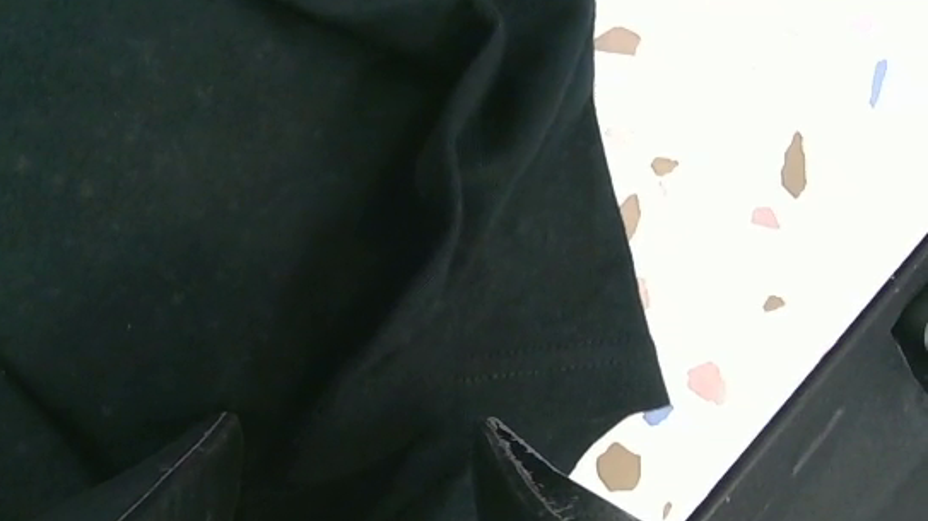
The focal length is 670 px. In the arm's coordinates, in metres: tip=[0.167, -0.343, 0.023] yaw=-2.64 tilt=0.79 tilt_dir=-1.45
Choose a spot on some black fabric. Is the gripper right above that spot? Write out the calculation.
Black fabric: pixel (182, 163)
Where the gripper would land: (341, 419)
Error right in the picture ≈ -0.035 m
Error up in the picture ≈ 0.058 m
Picture right, in the arm's axes = (cos(yaw), sin(yaw)) = (cos(-2.64), sin(-2.64)) = (-0.877, -0.481)
Picture up, in the arm's axes = (-sin(yaw), cos(yaw)) = (0.481, -0.877)
Move = error right × picture right + error up × picture up = -0.035 × (-0.877, -0.481) + 0.058 × (0.481, -0.877) = (0.059, -0.034) m
New position = tip + move = (0.167, -0.343) + (0.059, -0.034) = (0.226, -0.377) m
Length of the move = √(0.059² + (-0.034)²) = 0.068 m
Lined up (within 0.02 m)? 0.068 ≥ 0.02, so no
